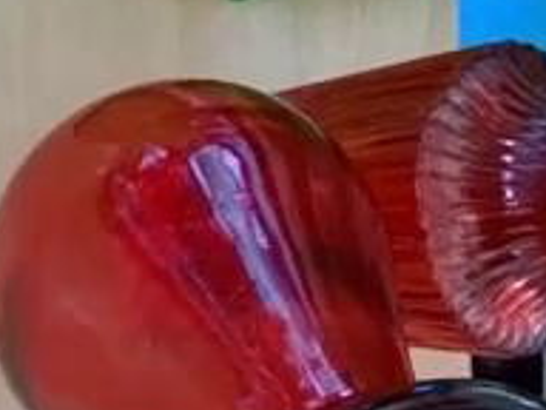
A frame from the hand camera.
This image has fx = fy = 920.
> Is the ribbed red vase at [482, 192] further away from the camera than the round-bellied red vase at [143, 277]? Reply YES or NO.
YES
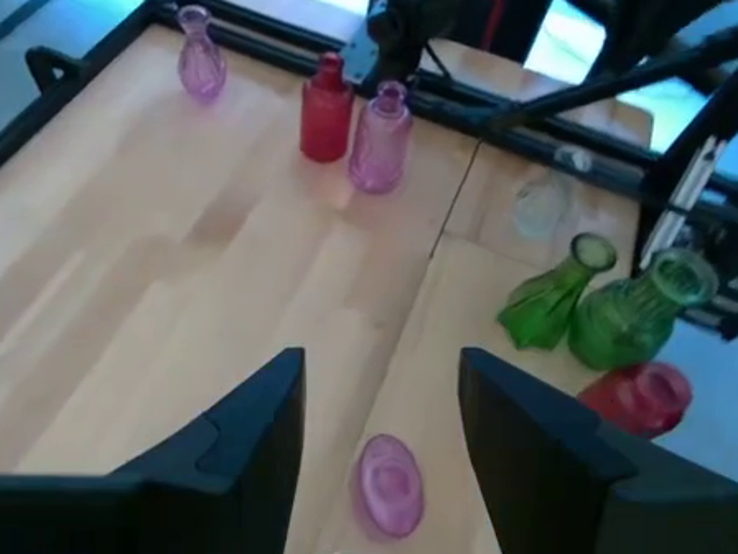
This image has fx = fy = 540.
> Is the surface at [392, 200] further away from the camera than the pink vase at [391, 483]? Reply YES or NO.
YES
